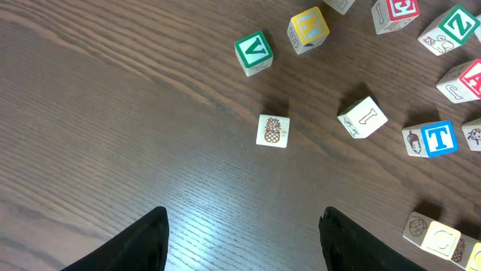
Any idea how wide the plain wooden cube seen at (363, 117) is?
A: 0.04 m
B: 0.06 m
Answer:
A
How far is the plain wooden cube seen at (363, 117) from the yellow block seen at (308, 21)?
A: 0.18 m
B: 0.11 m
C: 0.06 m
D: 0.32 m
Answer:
B
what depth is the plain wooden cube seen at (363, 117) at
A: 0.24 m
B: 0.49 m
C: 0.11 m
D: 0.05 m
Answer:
A
